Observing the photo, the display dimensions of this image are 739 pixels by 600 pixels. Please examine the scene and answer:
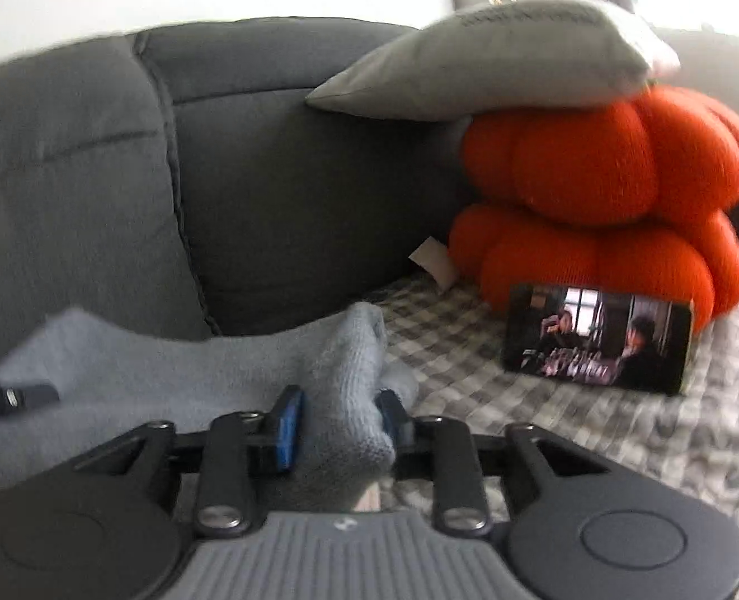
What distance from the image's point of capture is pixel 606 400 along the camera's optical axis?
27.6 centimetres

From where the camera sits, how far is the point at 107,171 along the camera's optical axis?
1.054 ft

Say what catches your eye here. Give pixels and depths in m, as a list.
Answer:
- checked blanket [591, 429]: 0.253 m
- phone [597, 336]: 0.298 m
- gray pillow [495, 55]: 0.296 m

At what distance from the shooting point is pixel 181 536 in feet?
0.161

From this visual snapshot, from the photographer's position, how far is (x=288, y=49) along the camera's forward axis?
0.488 m

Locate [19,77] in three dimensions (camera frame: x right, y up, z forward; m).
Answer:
(-0.363, 0.237, 0.270)

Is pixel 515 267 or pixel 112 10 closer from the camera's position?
pixel 515 267

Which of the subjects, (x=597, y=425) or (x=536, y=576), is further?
(x=597, y=425)

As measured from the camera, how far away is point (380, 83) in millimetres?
396

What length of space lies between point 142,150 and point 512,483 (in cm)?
41.7

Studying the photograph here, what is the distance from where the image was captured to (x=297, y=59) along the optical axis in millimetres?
489

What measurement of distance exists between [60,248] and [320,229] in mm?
284

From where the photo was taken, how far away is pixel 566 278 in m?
0.336

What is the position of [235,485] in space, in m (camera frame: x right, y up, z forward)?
(-0.023, -0.032, 0.064)

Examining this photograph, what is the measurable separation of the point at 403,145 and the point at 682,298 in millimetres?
370

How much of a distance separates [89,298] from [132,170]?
0.133 meters

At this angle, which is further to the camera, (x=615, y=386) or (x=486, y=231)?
(x=486, y=231)

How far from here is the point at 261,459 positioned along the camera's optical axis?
0.084m
